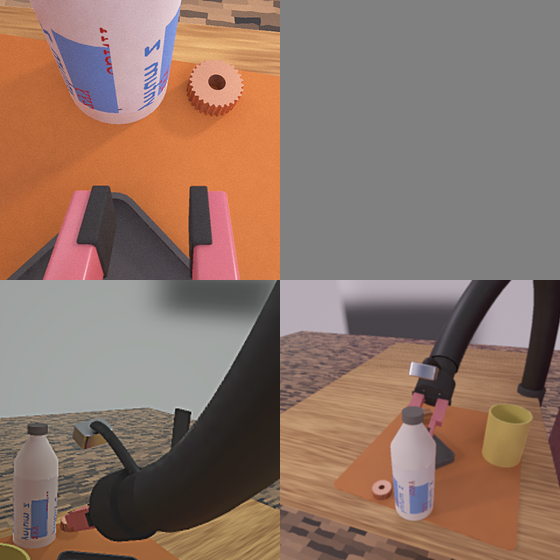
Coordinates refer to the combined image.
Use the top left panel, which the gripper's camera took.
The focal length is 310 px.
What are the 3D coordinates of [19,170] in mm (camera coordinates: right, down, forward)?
(-71, 18, 194)

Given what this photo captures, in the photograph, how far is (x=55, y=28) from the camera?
129mm

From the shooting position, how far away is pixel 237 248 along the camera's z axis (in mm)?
178

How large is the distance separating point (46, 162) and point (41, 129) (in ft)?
0.071

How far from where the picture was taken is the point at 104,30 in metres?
0.119

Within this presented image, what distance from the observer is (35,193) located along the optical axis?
19.0 centimetres

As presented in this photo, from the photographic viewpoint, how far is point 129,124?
0.671 feet

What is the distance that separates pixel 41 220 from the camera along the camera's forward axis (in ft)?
0.605

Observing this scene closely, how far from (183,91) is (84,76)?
0.267 feet

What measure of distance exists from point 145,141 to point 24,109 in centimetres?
7.9

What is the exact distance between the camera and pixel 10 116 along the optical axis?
206 mm

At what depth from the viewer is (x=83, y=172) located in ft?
0.636

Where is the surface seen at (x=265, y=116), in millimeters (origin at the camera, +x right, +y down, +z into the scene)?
(87, -16, 207)
